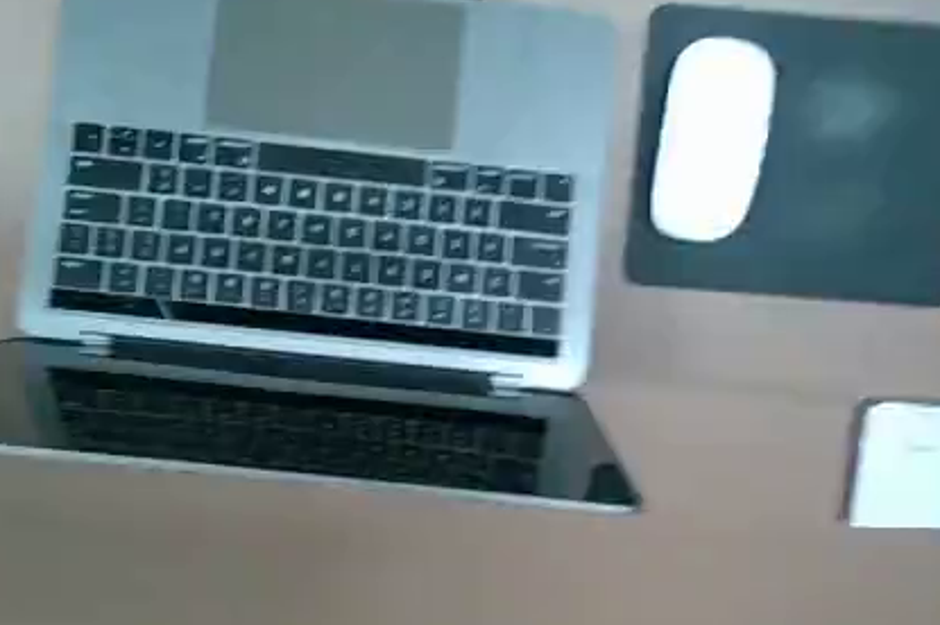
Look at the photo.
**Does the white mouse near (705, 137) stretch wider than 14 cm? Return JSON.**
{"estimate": false}

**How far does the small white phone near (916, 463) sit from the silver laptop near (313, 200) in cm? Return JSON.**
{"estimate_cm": 40.8}

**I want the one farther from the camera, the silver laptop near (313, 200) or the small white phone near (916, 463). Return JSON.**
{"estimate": "small white phone"}

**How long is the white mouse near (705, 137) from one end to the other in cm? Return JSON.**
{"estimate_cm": 11.4}

